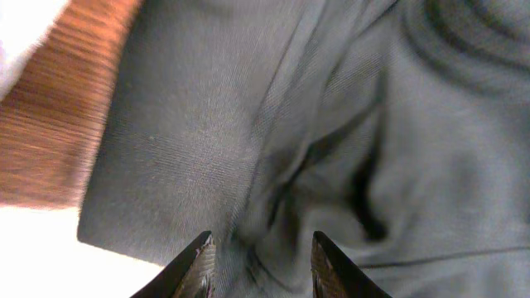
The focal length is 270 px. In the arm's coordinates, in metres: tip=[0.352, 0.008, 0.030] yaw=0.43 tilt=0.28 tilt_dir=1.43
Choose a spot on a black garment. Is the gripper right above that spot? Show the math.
Black garment: pixel (313, 115)
Going straight down, the gripper lands at: (250, 197)
Error right in the picture ≈ 0.032 m
Error up in the picture ≈ 0.041 m
Picture right, in the arm's axes = (cos(yaw), sin(yaw)) = (cos(0.43), sin(0.43)) = (0.909, 0.417)
Picture up, in the arm's axes = (-sin(yaw), cos(yaw)) = (-0.417, 0.909)
Move = error right * picture right + error up * picture up = 0.032 * (0.909, 0.417) + 0.041 * (-0.417, 0.909) = (0.012, 0.051) m
New position = tip + move = (0.352, 0.008) + (0.012, 0.051) = (0.364, 0.059) m
Distance to move = sqrt(0.012^2 + 0.051^2) = 0.052 m
Lined up (within 0.02 m)? 0.052 >= 0.02, so no
